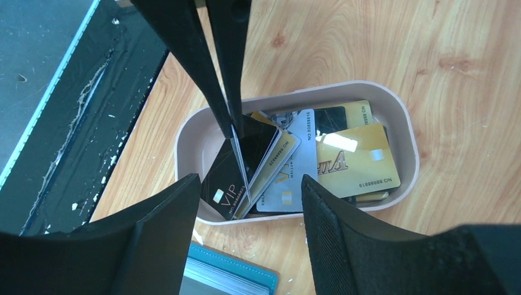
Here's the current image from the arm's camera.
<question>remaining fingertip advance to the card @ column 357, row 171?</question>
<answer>4.1 centimetres</answer>
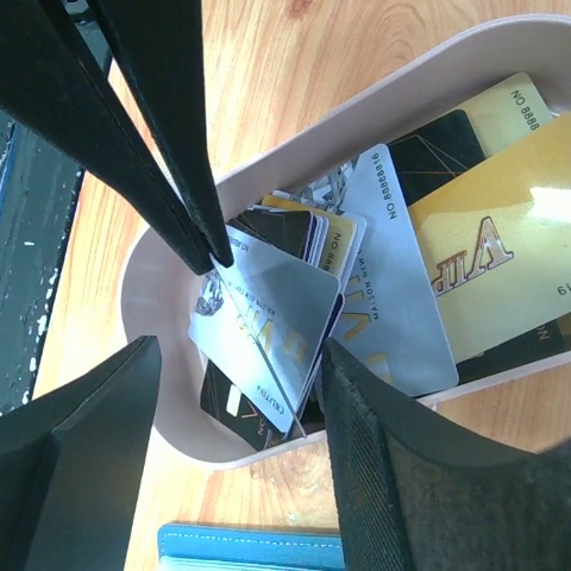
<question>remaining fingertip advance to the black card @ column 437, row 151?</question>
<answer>6.5 centimetres</answer>
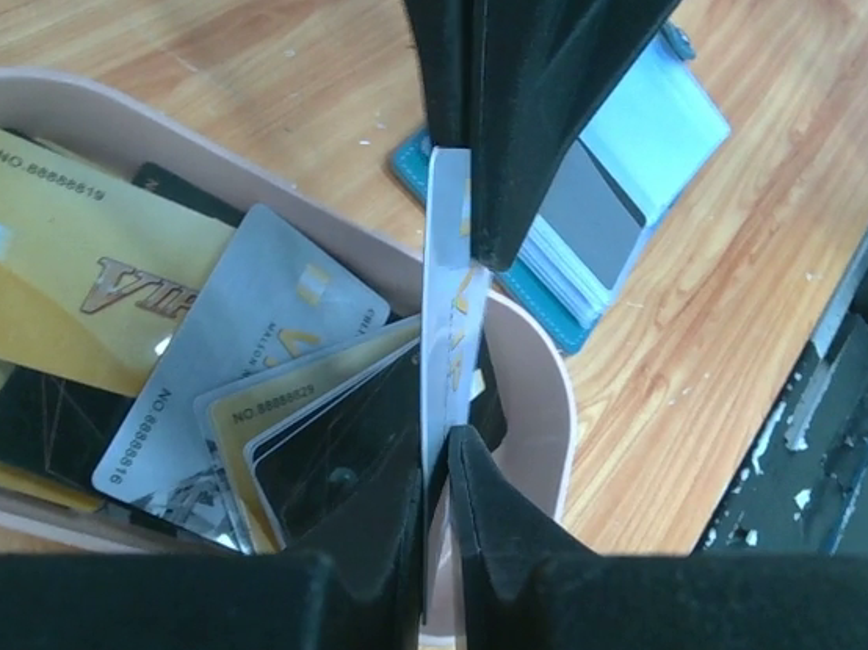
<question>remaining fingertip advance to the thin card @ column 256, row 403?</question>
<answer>2.1 centimetres</answer>
